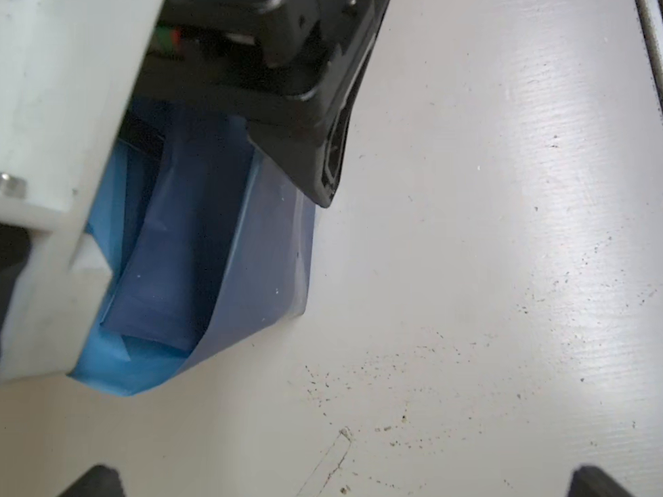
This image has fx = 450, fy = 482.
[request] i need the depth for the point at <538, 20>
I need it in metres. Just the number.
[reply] 0.34
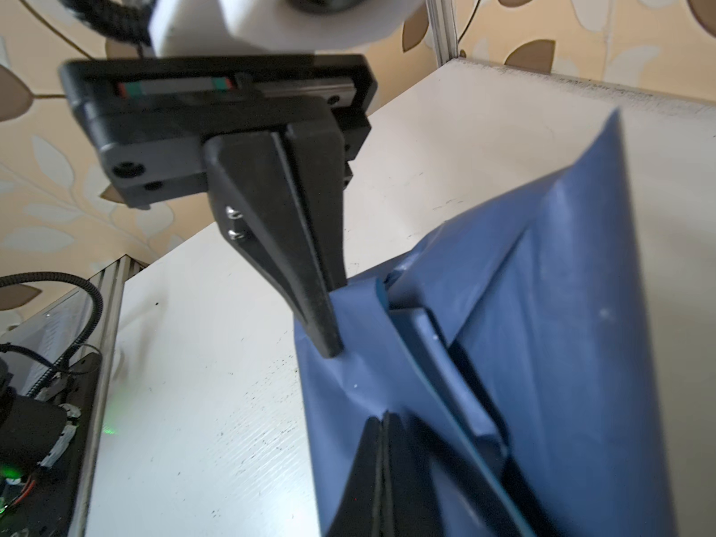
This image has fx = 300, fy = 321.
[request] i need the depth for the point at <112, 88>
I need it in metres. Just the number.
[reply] 0.10
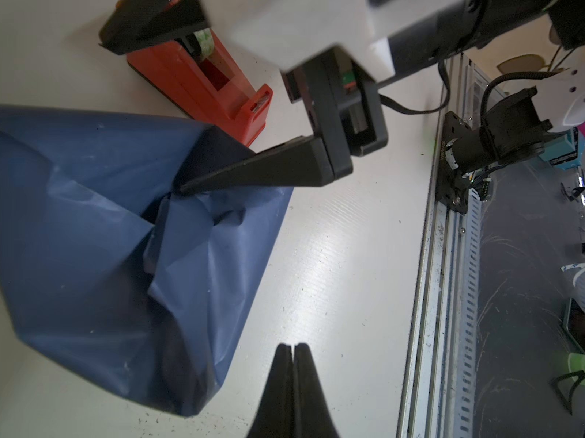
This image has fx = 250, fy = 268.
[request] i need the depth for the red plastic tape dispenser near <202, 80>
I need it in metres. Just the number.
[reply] 0.24
